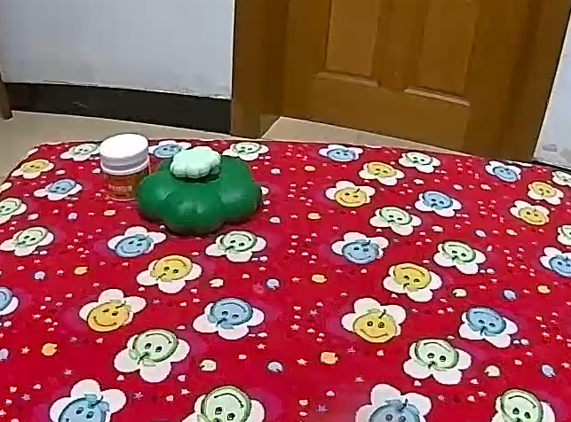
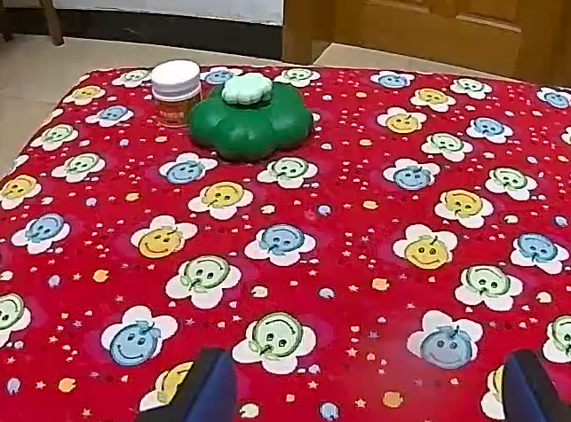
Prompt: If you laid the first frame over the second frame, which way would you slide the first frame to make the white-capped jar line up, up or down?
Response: up

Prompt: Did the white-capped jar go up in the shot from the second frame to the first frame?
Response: no

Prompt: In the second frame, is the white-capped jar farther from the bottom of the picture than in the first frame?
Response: yes

